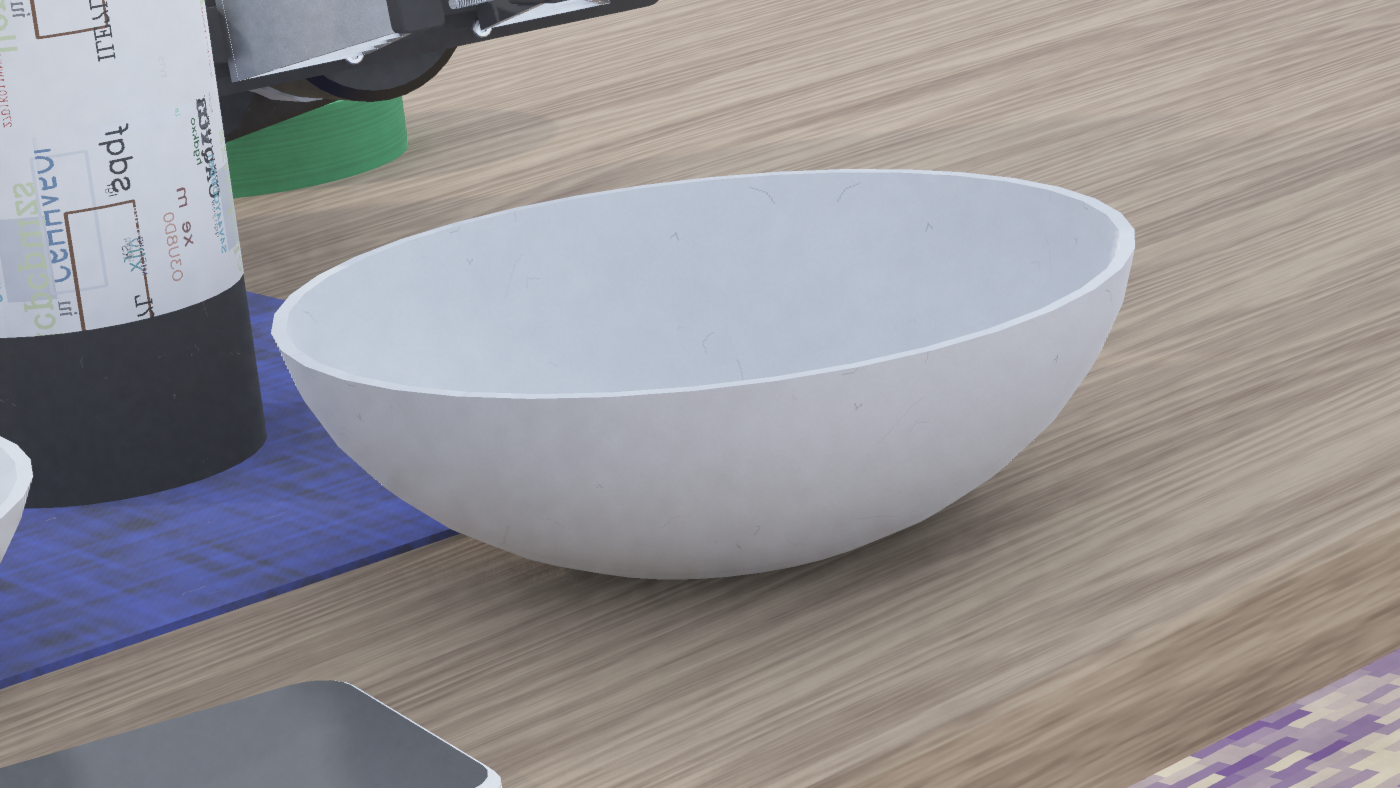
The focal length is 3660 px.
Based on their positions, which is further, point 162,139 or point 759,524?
point 162,139

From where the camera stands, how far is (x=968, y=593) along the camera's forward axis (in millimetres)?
707

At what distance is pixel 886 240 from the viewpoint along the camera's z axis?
81.9 cm

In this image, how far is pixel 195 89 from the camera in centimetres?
82.1

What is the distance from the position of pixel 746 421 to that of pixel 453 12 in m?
0.266

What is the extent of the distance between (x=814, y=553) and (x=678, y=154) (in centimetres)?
42.4

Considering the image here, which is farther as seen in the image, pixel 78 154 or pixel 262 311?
pixel 262 311

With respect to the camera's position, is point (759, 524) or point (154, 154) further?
point (154, 154)

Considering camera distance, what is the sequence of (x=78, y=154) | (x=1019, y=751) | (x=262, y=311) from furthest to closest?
(x=262, y=311) → (x=78, y=154) → (x=1019, y=751)

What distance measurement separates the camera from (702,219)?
32.74 inches

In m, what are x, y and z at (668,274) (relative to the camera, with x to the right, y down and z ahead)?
(-0.007, -0.027, 0.829)

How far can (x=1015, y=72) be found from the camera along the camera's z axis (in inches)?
46.83

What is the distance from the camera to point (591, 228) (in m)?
0.828

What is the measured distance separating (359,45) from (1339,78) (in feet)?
1.239

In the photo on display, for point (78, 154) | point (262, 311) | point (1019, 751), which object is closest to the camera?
point (1019, 751)

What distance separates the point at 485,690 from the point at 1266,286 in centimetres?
29.4

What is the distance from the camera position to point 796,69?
4.048 feet

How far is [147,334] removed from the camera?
817mm

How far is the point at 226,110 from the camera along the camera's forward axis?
101.7 cm

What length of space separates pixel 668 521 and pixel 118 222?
183 millimetres

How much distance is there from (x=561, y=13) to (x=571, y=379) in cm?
14.5

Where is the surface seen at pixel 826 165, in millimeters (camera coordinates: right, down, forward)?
(38, -68, 1086)

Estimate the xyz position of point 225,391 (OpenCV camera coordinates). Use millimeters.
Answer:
(-108, -1, 835)
